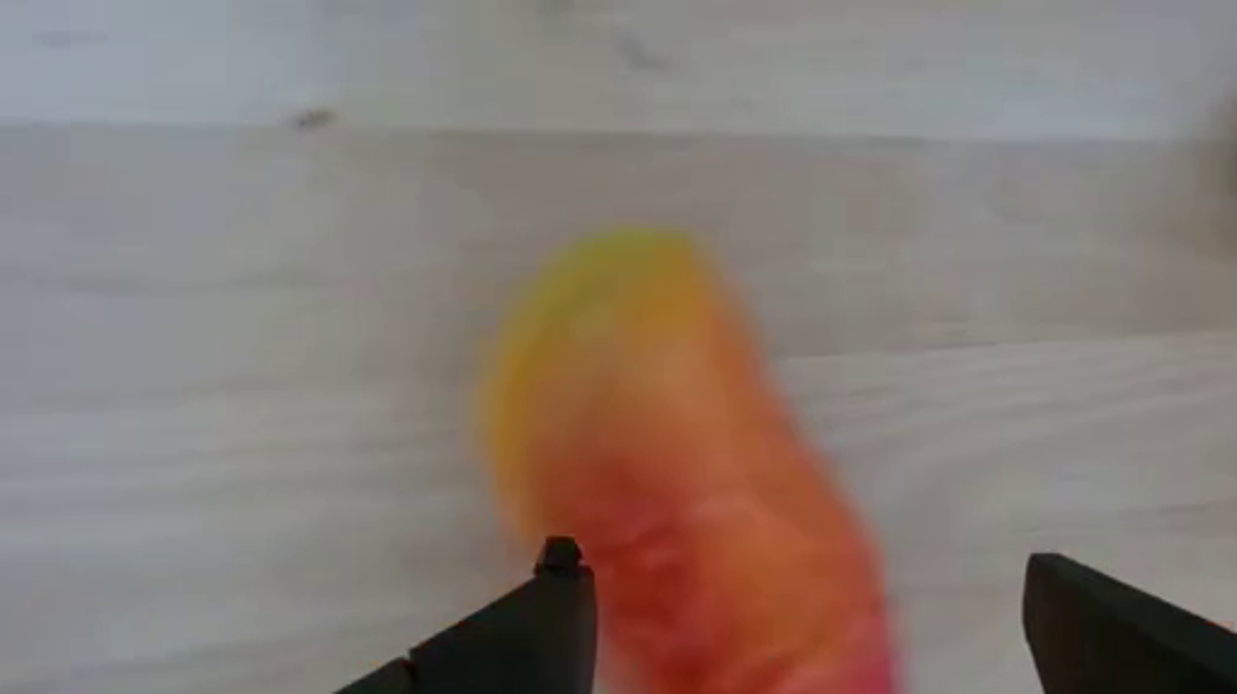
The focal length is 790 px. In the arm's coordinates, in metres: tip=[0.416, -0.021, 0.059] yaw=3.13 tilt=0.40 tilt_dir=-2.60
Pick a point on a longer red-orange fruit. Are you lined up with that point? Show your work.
Longer red-orange fruit: at (709, 656)
Where the gripper would land: (771, 555)
Gap right in the picture ~ -0.010 m
Gap up in the picture ~ -0.015 m
Picture right, in the arm's axes = (cos(yaw), sin(yaw)) = (cos(3.13), sin(3.13)) = (-1.000, 0.012)
Picture up, in the arm's axes = (-sin(yaw), cos(yaw)) = (-0.012, -1.000)
Move = gap right * picture right + gap up * picture up = -0.010 * (-1.000, 0.012) + (-0.015) * (-0.012, -1.000) = (0.010, 0.015) m
Target = tip + move = (0.416, -0.021) + (0.010, 0.015) = (0.426, -0.006) m
Distance to move = sqrt(0.010**2 + 0.015**2) = 0.018 m
Lined up (within 0.02 m)? 0.018 < 0.02, so yes
